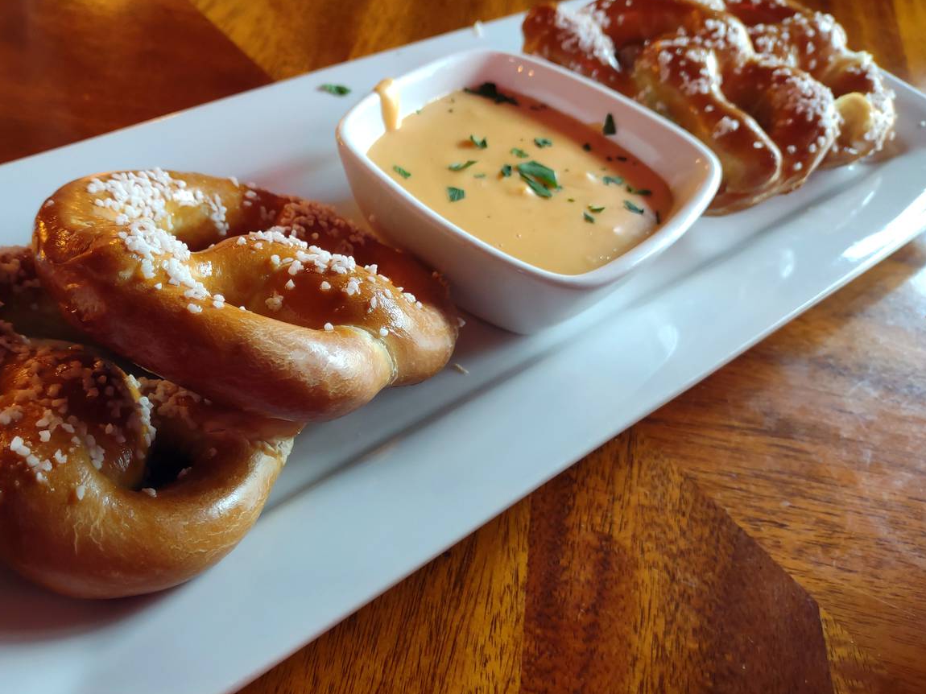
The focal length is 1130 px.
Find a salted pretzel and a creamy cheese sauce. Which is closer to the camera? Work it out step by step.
Salted pretzel: at (22, 429), depth: about 23.8 cm
Creamy cheese sauce: at (526, 179), depth: about 33.6 cm
Comparison: 23.8 < 33.6
Answer: salted pretzel
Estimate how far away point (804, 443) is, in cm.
31.1
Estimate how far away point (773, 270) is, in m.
0.357
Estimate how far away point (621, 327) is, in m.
0.331
